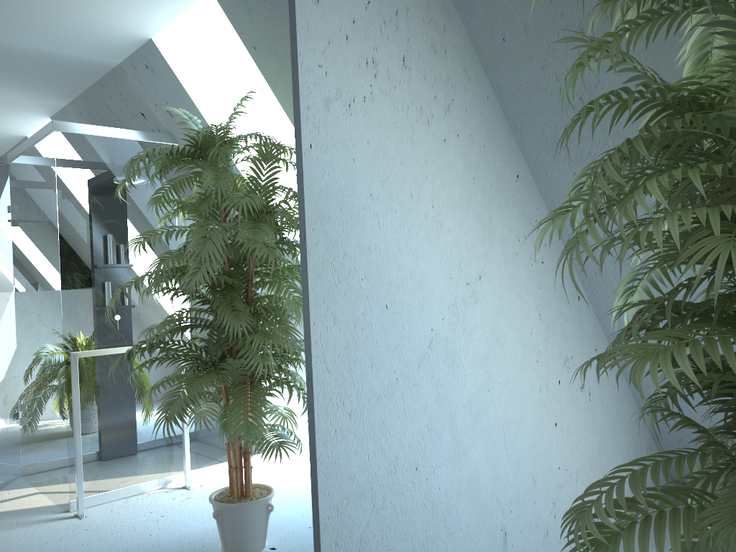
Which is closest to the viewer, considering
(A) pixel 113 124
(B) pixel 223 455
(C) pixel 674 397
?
(C) pixel 674 397

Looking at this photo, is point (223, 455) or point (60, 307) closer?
point (60, 307)

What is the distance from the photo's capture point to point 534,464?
2.41 m

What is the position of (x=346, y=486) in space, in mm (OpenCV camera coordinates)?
(-60, 598, 1806)

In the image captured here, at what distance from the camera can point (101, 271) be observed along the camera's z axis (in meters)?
1.40

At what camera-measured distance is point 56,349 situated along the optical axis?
1.33 metres

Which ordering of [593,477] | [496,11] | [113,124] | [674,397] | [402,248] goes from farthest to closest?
[593,477] > [496,11] > [402,248] > [113,124] > [674,397]

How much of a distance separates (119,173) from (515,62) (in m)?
1.41

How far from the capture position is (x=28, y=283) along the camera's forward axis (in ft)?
4.27

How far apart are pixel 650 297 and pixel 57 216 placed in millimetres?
1379

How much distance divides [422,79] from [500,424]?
1.23m

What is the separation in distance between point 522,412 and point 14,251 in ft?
5.81

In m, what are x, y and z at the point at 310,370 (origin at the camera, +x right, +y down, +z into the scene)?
(-0.16, 0.26, 1.75)

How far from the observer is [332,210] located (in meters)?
1.81

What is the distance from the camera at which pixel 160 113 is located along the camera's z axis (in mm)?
1502

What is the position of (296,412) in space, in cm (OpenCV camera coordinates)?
(-19, 37, 172)

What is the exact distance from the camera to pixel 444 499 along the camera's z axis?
2072mm

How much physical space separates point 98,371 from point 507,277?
4.84ft

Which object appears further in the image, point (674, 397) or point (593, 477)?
point (593, 477)

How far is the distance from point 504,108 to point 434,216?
22.5 inches

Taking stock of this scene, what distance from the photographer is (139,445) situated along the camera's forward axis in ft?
4.71

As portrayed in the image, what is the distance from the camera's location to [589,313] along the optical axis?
2.72 m

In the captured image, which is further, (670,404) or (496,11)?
(670,404)
